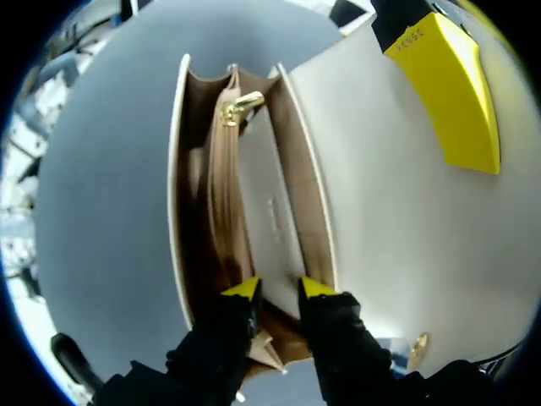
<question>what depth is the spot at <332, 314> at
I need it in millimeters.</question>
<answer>68 mm</answer>
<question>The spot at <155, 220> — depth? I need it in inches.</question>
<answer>6.1 in</answer>
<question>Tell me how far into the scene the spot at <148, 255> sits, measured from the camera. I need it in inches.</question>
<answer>5.8 in</answer>
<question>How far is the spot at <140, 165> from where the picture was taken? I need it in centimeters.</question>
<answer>15.2 cm</answer>
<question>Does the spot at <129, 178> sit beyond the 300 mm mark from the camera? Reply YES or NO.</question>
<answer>NO</answer>
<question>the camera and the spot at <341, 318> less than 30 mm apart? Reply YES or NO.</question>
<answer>NO</answer>
